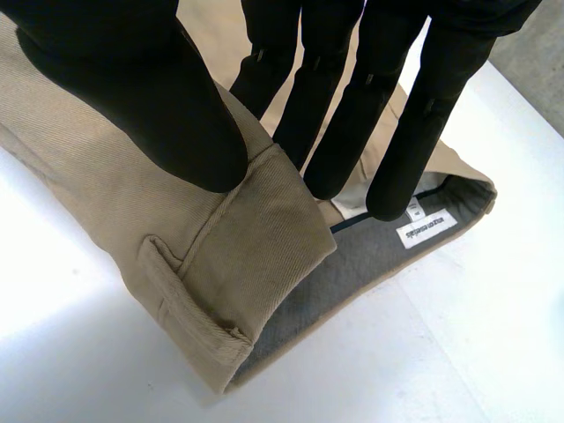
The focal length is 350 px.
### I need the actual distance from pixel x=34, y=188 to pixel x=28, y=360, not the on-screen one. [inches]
The actual distance between pixel x=34, y=188 and pixel x=28, y=360 is close to 3.3 in.

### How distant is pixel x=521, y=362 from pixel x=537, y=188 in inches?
Measured point to point, pixel x=537, y=188 and pixel x=521, y=362 are 10.3 in apart.

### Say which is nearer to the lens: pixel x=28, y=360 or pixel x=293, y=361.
In this photo, of pixel x=28, y=360 and pixel x=293, y=361, the one closer to the camera is pixel x=28, y=360.

